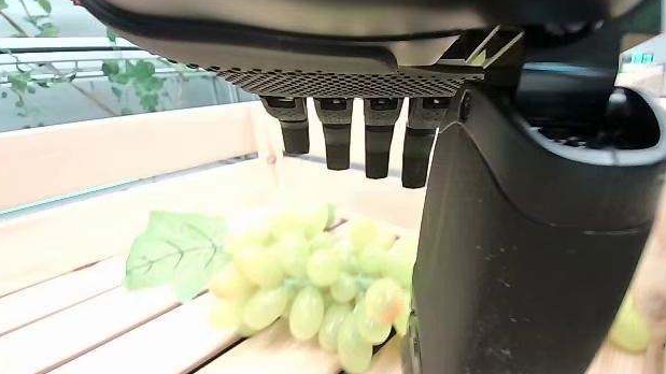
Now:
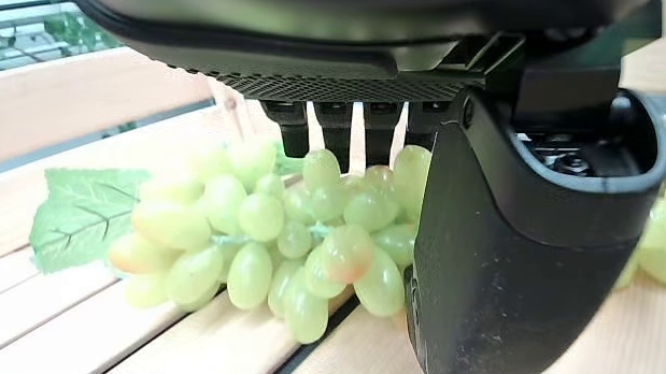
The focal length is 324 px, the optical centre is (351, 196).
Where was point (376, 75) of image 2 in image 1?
on the gripper
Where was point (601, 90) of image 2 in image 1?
on the gripper
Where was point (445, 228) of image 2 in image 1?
on the gripper
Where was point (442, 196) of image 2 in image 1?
on the gripper
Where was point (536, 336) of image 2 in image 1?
on the gripper
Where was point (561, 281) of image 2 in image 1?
on the gripper
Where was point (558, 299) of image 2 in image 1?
on the gripper
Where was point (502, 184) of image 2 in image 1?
on the gripper
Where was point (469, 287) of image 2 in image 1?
on the gripper
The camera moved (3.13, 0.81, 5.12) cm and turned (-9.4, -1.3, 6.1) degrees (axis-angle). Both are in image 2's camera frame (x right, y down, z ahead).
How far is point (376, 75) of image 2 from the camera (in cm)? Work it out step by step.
In image 1: it moves with the camera, so can't triangulate
Depth ≈ 6.7 cm
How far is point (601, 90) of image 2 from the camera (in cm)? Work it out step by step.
In image 1: it moves with the camera, so can't triangulate
Depth ≈ 5.1 cm
